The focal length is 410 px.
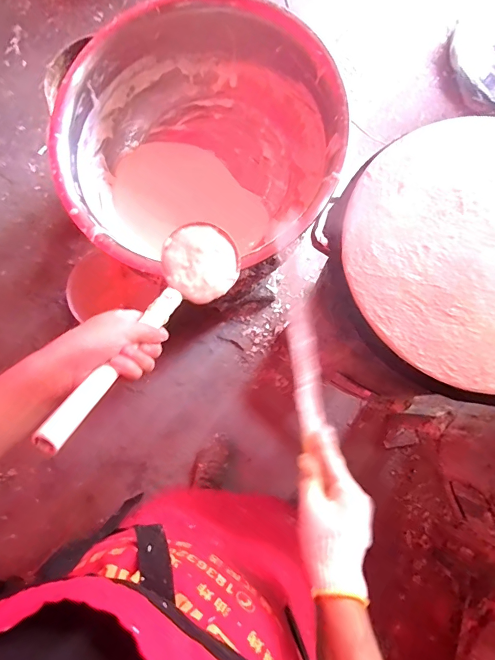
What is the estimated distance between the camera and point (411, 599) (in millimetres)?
1167

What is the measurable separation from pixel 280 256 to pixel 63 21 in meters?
1.478

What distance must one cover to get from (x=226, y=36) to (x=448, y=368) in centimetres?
75.2

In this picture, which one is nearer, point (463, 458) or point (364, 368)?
point (364, 368)

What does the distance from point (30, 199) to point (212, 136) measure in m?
0.851

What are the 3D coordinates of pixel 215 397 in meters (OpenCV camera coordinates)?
(-0.103, 0.217, 1.307)

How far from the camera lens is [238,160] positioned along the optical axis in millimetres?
868

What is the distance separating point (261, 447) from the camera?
1.283 m

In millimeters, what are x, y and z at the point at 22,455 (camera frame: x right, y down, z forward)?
(-691, 386, 1231)

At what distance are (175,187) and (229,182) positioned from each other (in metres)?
0.114

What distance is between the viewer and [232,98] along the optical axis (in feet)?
2.912

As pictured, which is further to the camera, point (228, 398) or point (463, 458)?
point (228, 398)

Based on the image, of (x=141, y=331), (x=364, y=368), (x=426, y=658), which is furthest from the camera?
(x=426, y=658)

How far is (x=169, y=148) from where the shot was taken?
864 mm

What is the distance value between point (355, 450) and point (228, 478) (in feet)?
1.331

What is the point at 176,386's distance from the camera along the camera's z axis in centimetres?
127.7

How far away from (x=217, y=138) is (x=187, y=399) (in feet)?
2.500

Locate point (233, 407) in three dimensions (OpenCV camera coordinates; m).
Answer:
(-0.046, 0.250, 1.310)

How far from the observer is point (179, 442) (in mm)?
1284

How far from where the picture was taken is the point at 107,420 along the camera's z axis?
1.211 metres

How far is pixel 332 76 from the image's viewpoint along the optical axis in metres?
0.709

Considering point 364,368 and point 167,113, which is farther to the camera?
point 167,113

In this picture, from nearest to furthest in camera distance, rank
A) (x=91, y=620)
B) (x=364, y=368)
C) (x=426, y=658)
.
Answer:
(x=91, y=620) → (x=364, y=368) → (x=426, y=658)
